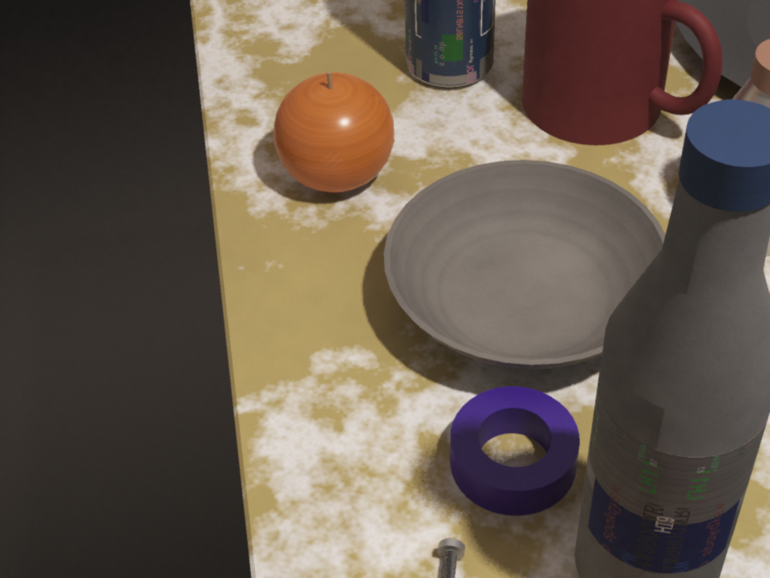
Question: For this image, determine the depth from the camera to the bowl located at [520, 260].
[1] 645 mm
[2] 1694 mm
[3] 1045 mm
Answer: 1

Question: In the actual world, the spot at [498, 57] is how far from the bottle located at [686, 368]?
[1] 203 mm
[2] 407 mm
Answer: 2

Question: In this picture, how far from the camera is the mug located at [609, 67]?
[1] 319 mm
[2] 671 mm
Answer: 2

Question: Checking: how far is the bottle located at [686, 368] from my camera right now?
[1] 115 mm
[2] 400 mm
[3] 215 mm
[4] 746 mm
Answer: 2

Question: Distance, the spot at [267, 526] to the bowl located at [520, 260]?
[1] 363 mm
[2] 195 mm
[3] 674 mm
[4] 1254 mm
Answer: 2

